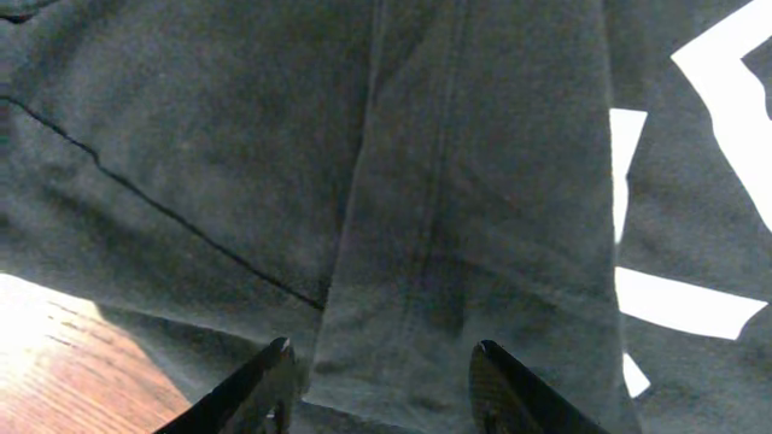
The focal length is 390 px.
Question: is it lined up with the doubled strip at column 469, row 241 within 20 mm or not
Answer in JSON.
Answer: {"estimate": false}

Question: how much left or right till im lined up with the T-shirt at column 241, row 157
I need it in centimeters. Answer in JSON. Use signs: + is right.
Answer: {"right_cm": -4}

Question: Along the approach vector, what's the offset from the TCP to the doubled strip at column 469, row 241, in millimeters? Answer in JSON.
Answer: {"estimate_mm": 32}

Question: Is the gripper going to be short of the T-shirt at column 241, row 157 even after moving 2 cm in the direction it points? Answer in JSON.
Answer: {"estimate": true}

